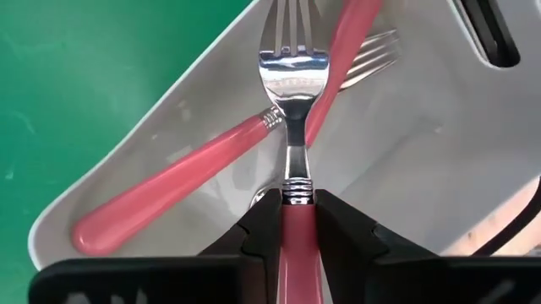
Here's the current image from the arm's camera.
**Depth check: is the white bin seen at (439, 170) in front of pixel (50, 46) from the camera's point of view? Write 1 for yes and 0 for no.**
0

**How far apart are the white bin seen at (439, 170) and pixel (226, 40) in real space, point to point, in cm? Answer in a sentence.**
The straight-line distance between the white bin seen at (439, 170) and pixel (226, 40) is 16.3cm.

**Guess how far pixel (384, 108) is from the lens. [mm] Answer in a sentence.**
Looking through the camera, pixel (384, 108) is about 189mm away.

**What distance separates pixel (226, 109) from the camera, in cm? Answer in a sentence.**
Pixel (226, 109) has a depth from the camera of 16.9cm.

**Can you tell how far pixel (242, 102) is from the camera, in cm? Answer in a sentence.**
The camera sees pixel (242, 102) at a depth of 17.0cm.

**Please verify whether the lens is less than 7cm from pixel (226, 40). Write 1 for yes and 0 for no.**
0

